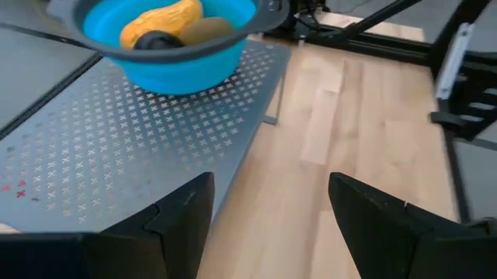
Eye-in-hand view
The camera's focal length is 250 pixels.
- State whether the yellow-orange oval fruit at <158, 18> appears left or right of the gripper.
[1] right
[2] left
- [2]
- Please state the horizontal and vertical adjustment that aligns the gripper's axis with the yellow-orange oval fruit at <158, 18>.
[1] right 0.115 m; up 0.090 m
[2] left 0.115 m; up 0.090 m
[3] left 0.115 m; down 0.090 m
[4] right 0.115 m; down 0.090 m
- [2]
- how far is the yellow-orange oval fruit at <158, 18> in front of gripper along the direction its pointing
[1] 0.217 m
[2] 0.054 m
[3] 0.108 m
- [1]
